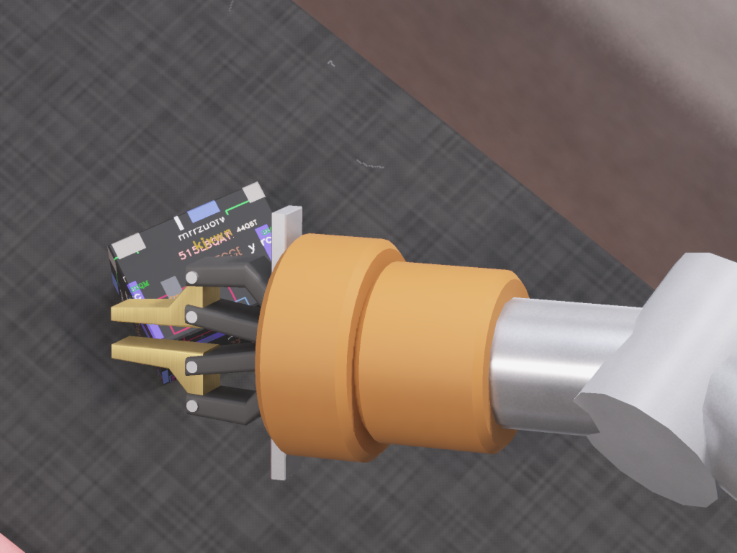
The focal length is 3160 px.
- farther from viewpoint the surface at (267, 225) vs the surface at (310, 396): surface at (267, 225)
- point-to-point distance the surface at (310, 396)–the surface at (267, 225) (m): 0.22
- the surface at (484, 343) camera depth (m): 1.12
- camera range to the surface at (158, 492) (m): 1.34
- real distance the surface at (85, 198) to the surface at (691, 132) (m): 0.55
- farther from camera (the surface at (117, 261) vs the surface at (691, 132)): surface at (691, 132)
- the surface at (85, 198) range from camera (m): 1.40
